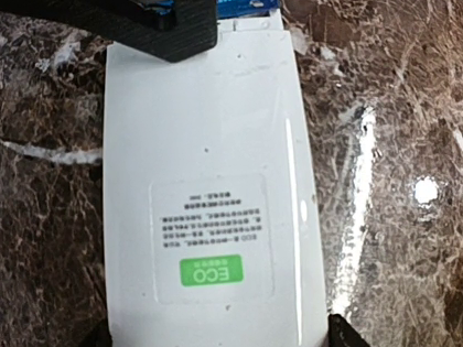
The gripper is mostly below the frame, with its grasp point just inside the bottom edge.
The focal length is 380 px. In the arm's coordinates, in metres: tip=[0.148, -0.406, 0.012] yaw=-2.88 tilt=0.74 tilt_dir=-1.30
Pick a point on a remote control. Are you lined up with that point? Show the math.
Remote control: at (212, 202)
Where the gripper would land, going straight down: (222, 337)
Error right in the image: about -0.002 m
Error up in the image: about 0.037 m
Image right, in the arm's axes = (cos(yaw), sin(yaw)) = (cos(-2.88), sin(-2.88)) = (-0.966, -0.259)
Image up, in the arm's axes = (-sin(yaw), cos(yaw)) = (0.259, -0.966)
Move = error right * image right + error up * image up = -0.002 * (-0.966, -0.259) + 0.037 * (0.259, -0.966) = (0.012, -0.035) m
New position = tip + move = (0.148, -0.406) + (0.012, -0.035) = (0.160, -0.441) m
Distance to move = sqrt(0.012^2 + (-0.035)^2) = 0.037 m
Lined up (within 0.02 m)? 0.037 >= 0.02, so no
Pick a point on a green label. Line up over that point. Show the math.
Green label: at (211, 273)
Where the gripper would land, going straight down: (222, 337)
Error right in the image: about -0.002 m
Error up in the image: about 0.019 m
Image right, in the arm's axes = (cos(yaw), sin(yaw)) = (cos(-2.88), sin(-2.88)) = (-0.966, -0.259)
Image up, in the arm's axes = (-sin(yaw), cos(yaw)) = (0.259, -0.966)
Move = error right * image right + error up * image up = -0.002 * (-0.966, -0.259) + 0.019 * (0.259, -0.966) = (0.007, -0.018) m
New position = tip + move = (0.148, -0.406) + (0.007, -0.018) = (0.155, -0.424) m
Distance to move = sqrt(0.007^2 + (-0.018)^2) = 0.019 m
Lined up to begin with (within 0.02 m)? 0.019 < 0.02, so yes
